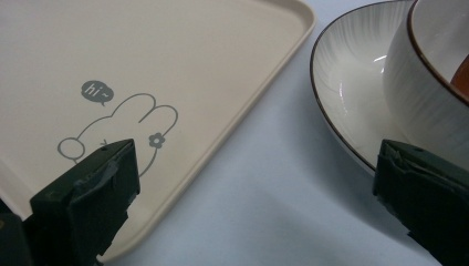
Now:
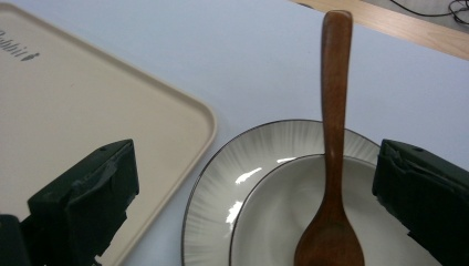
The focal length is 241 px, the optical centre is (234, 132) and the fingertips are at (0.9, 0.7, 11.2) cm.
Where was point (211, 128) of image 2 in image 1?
[307, 22]
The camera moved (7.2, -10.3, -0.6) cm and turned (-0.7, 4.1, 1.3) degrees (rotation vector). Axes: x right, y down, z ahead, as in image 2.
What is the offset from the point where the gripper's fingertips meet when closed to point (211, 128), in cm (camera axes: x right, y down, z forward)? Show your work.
Same point in image 1: (307, 22)
Lens distortion: small
Corrected for the turn = (307, 22) rotated by (0.7, -4.1, -1.3) degrees = (286, 19)
Shift in y = 19 - 128 = -109 px
Pixels from centre = 19 - 132 = -113 px
Depth = (focal length · move down - pixels from centre · move ahead) / shift = (241 · (-10.3) - (-113) · (-0.6)) / (-109) = (-2482.3 - 67.8) / (-109) = -2550.1 / (-109) = 23.4 cm
Right of the camera = (x - centre x) · depth / focal length = (211 - 234) · 23.4 / 241 = -2.2 cm
Down from the camera = (y - centre y) · depth / focal length = (128 - 132) · 23.4 / 241 = -0.4 cm
Offset = (right, down, depth) - fingertips = (-2.2, -0.4, 23.4) - (0.9, 0.7, 11.2) = (-3.1, -1.1, 12.2) cm
Between the fingers? no
